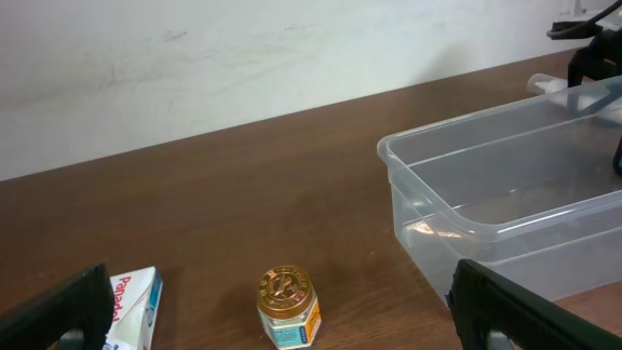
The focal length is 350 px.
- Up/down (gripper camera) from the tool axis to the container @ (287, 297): Down.
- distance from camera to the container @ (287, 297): 9.3 inches.
